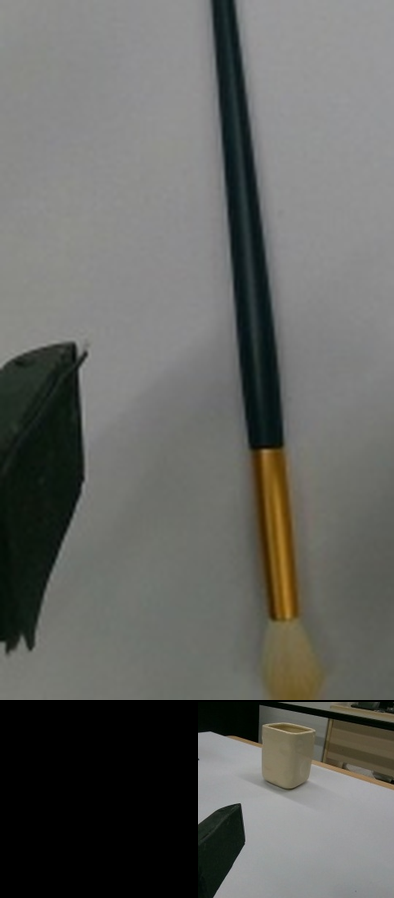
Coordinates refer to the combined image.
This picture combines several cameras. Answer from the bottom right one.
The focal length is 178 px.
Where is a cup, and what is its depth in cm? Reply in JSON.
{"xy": [287, 755], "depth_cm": 30.1}
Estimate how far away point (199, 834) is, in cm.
6.3
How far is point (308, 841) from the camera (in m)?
0.230
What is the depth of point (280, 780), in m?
0.332
